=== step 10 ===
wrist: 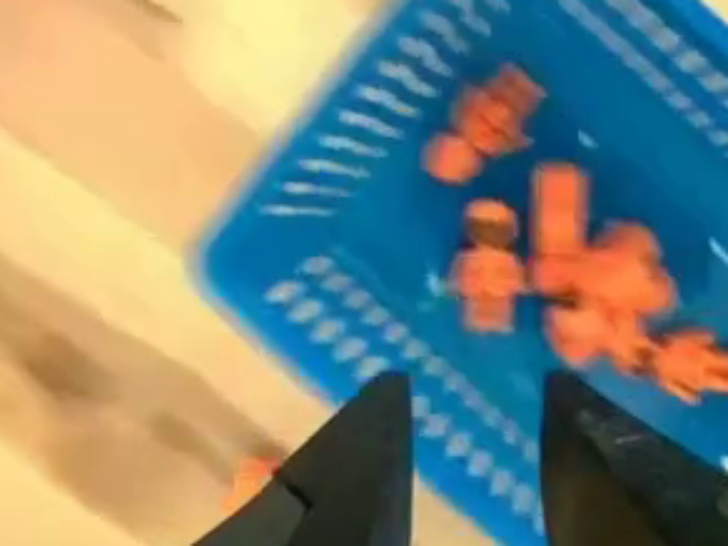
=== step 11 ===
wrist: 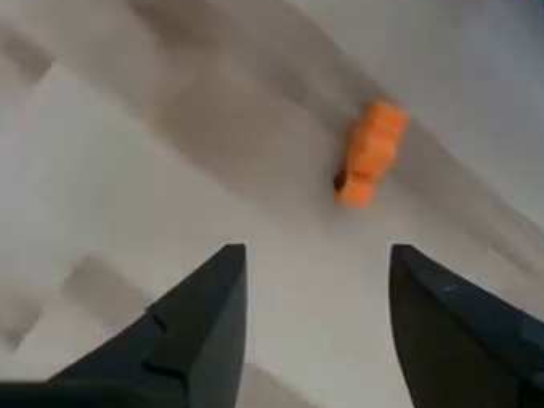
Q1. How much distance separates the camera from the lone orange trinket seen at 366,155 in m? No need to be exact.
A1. I'd estimate 0.16 m.

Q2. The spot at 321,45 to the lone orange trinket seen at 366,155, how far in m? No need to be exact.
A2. Best guess: 0.04 m.

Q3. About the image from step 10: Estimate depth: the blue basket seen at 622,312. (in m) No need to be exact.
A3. I'd estimate 0.21 m.

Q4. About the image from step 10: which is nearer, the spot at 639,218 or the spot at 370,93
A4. The closer one is the spot at 370,93.

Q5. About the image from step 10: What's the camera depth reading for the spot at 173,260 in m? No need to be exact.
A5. The depth is 0.25 m.

